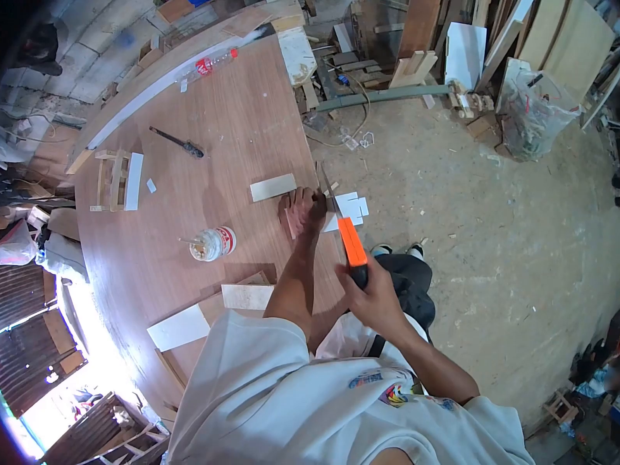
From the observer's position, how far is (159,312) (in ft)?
2.40

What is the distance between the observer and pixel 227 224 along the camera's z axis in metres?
0.65

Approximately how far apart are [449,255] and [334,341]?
114.9cm

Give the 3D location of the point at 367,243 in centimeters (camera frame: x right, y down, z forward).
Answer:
(33.2, 6.4, 135.6)

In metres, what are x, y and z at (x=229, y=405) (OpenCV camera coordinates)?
(-0.066, 0.132, 0.141)

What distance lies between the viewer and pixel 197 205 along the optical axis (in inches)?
25.85

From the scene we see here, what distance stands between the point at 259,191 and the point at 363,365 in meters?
0.47

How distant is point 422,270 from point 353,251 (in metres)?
0.58

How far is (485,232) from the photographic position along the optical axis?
1.26m

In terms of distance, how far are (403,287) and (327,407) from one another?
41.2cm

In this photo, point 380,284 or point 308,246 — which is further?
point 308,246

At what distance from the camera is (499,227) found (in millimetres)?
1236

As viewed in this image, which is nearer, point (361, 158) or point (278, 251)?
point (278, 251)

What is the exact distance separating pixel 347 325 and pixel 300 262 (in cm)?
17.7

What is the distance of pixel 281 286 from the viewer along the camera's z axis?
1.264 feet

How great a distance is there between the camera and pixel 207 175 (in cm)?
64.5

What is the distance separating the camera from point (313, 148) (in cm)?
132.2

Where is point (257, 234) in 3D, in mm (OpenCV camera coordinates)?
(-142, 4, 640)

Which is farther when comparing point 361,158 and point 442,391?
point 361,158

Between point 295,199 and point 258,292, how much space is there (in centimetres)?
25.2

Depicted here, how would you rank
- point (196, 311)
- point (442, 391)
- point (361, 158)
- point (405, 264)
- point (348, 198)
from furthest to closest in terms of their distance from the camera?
point (361, 158) → point (405, 264) → point (196, 311) → point (348, 198) → point (442, 391)

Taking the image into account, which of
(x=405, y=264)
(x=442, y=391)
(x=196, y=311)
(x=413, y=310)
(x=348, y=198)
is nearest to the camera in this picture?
(x=442, y=391)

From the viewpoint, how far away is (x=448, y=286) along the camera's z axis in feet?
4.26
